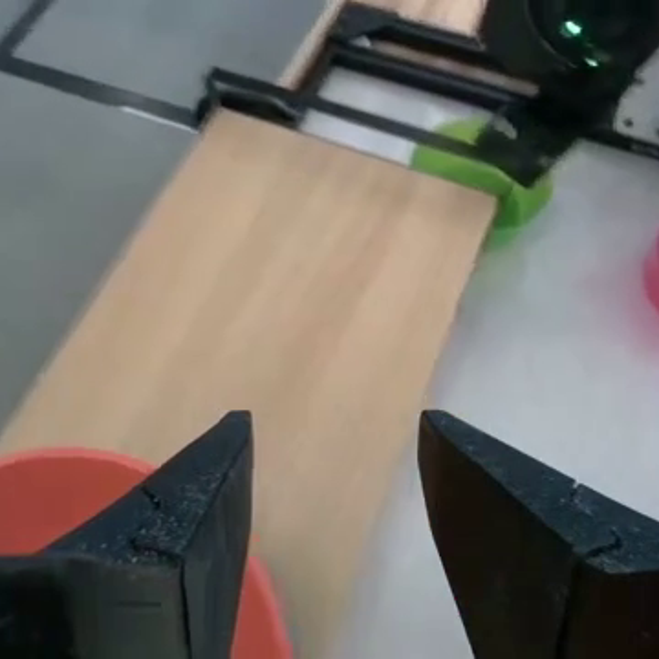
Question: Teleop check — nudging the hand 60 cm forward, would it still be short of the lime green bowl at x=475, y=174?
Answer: No

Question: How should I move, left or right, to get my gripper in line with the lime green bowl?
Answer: right

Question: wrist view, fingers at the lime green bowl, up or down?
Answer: up

